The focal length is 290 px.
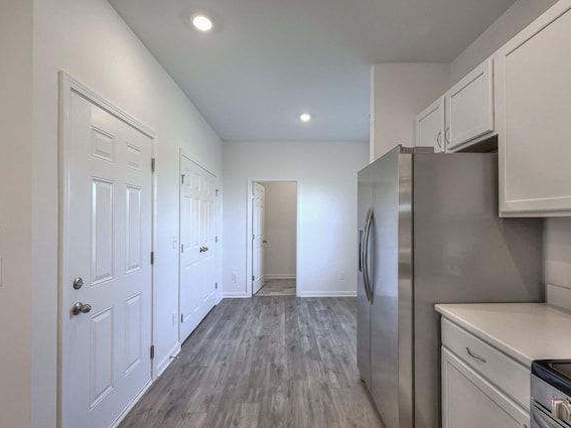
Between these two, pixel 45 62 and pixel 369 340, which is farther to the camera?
pixel 369 340

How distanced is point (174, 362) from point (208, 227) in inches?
73.1

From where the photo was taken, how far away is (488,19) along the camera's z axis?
1.81 m

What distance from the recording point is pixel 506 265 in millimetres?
1495

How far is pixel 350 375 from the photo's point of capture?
7.97 feet

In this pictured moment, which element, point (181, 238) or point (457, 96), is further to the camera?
point (181, 238)

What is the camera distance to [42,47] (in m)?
1.29

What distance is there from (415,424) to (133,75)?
8.97 feet

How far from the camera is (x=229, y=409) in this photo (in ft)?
6.67

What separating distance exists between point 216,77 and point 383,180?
6.13ft

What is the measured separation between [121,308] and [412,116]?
8.44 ft

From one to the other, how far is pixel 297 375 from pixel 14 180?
227 cm

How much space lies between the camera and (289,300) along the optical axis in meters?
4.71

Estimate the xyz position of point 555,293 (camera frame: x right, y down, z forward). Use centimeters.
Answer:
(138, 41, 144)

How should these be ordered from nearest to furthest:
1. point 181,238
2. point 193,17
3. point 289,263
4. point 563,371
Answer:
1. point 563,371
2. point 193,17
3. point 181,238
4. point 289,263

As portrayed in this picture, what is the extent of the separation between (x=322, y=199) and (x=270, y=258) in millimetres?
2354

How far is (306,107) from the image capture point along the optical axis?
11.0ft

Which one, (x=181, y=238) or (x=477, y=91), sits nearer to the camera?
(x=477, y=91)

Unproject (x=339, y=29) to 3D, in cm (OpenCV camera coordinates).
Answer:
(37, -123, 194)

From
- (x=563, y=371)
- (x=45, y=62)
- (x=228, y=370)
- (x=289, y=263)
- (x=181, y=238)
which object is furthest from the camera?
(x=289, y=263)

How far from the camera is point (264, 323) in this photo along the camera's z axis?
3677 millimetres

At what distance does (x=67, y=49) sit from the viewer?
4.75 ft

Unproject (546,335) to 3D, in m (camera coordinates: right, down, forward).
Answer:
(1.01, 0.47, 1.09)
